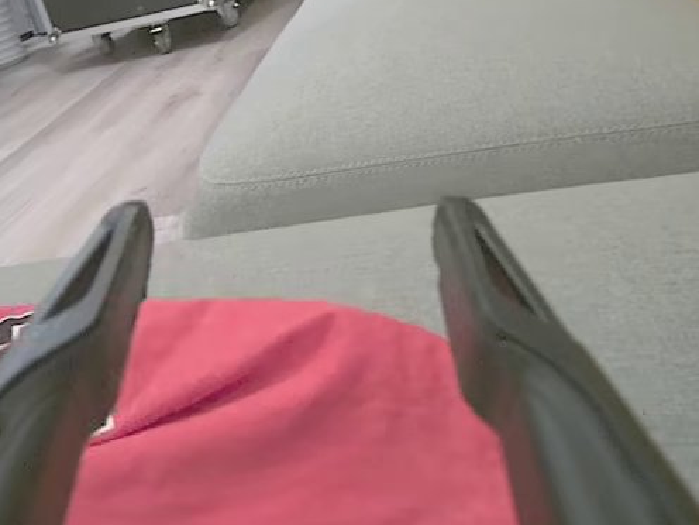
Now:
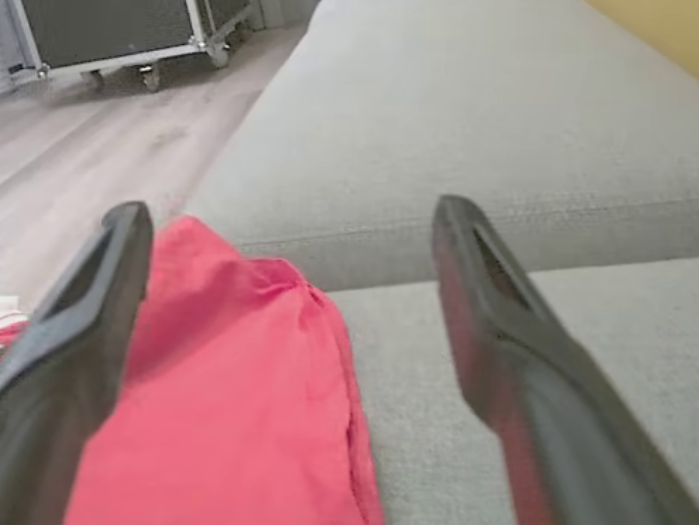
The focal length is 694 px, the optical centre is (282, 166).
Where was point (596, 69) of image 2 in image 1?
[608, 1]
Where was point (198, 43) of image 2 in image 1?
[207, 1]
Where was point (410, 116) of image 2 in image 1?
[423, 53]
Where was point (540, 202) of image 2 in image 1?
[553, 128]
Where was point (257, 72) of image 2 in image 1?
[266, 30]
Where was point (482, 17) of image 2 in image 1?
out of view
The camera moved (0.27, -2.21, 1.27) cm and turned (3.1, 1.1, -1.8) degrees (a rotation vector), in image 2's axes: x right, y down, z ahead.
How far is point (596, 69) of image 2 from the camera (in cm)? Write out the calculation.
Same point in image 1: (608, 1)
Lens distortion: small
Without the rotation = (608, 1) rotated by (-3.1, -1.1, 1.8) degrees = (593, 51)
Disparity in y = 51 - 69 = -18 px
Pixels from centre = 51 - 166 = -115 px
Depth = (focal length * move down - pixels from centre * move ahead) / disparity = (694 * (-2.21) - (-115) * 1.27) / (-18) = (-1533.74 - (-146.05)) / (-18) = -1387.69 / (-18) = 77.1 cm
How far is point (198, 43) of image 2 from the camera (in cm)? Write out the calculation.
Same point in image 1: (207, 1)
Lens distortion: small
Without the rotation = (207, 1) rotated by (-3.1, -1.1, 1.8) degrees = (199, 37)
Disparity in y = 37 - 43 = -6 px, too small to triangulate
Estimated depth ~ 266.8 cm
